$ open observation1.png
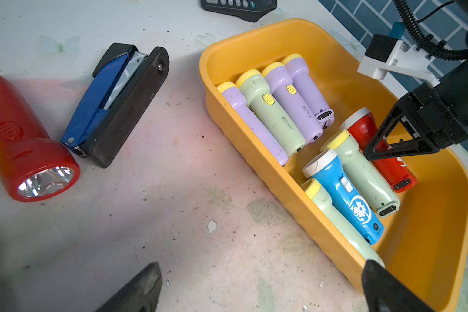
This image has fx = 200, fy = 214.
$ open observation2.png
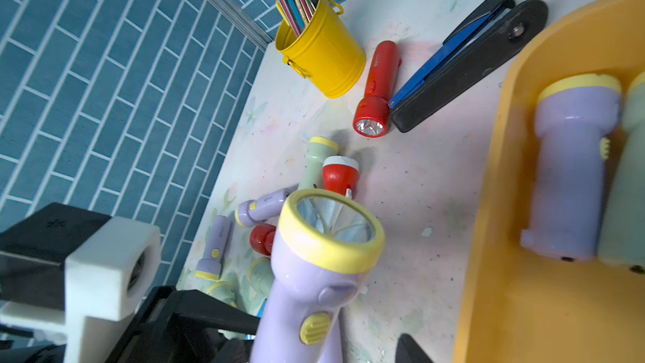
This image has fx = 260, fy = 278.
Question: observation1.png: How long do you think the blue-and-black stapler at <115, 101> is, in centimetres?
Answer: 13.6

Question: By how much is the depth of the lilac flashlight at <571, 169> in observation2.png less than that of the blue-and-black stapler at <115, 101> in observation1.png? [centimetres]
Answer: 3.4

